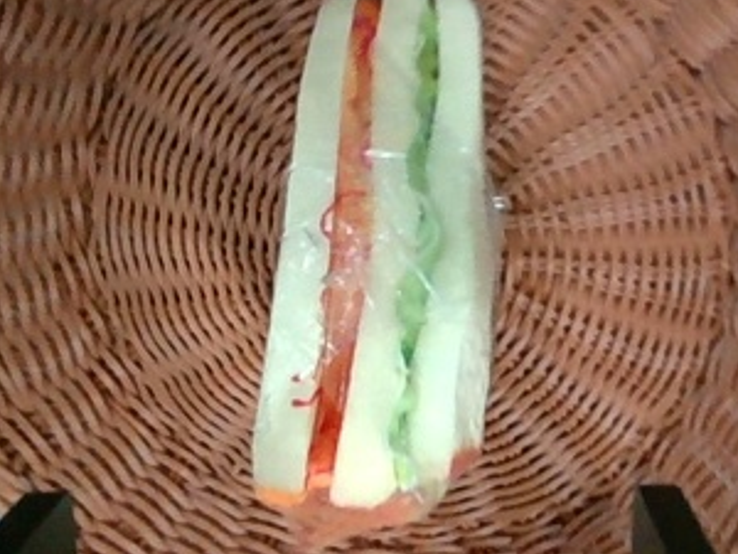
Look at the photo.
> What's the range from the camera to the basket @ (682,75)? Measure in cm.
Around 28.3 cm.
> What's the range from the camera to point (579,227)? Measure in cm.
Around 30.0 cm.
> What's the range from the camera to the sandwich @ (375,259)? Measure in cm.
Around 23.1 cm.
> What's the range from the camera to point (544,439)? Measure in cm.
Around 32.3 cm.
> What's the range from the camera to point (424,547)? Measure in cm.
Around 34.6 cm.
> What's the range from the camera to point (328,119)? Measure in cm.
Around 25.2 cm.
